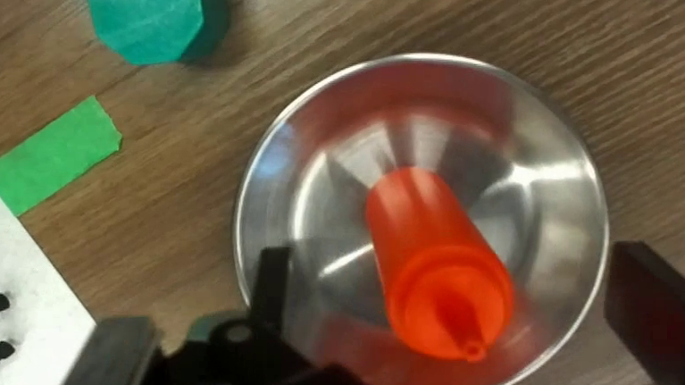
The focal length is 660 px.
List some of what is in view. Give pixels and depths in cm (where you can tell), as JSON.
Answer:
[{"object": "bottle", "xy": [423, 239]}, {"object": "pan", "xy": [545, 225], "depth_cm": 26.0}]

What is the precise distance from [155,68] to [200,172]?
0.05 metres

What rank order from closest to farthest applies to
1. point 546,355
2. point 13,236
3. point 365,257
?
point 546,355
point 365,257
point 13,236

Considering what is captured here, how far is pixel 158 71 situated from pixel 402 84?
0.326 ft

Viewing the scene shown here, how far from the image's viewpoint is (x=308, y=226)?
0.27 m

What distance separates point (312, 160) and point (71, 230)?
0.363 feet

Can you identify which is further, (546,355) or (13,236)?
(13,236)

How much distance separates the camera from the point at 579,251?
0.25m

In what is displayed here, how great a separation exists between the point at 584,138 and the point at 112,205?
19.7cm

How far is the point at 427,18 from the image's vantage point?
254 millimetres

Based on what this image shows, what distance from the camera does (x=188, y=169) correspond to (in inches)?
10.78

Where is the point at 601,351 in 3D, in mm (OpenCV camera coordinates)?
(113, 69, 285)

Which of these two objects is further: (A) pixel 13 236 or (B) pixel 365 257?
(A) pixel 13 236

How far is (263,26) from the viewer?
0.849 ft

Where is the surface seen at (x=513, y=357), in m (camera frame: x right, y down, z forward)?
(0.068, 0.066, 0.258)

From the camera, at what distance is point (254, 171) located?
0.25m

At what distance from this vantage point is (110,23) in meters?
0.22

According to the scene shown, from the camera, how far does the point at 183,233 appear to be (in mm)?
280
